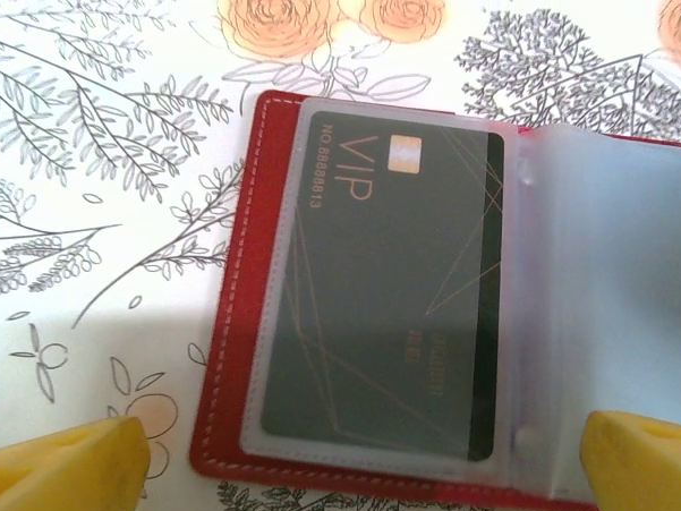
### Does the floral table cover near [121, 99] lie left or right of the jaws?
left

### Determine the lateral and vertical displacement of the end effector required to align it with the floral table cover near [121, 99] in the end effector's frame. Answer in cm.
left by 7.4 centimetres, up by 6.1 centimetres

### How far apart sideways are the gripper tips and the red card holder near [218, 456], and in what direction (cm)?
left by 3.5 centimetres

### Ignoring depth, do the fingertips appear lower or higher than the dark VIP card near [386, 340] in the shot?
lower

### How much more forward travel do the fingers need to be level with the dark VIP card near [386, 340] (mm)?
19 millimetres

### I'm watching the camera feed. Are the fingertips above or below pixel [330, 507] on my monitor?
above

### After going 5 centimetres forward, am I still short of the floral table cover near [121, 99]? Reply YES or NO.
YES

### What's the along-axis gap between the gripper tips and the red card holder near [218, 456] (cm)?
0.6 centimetres

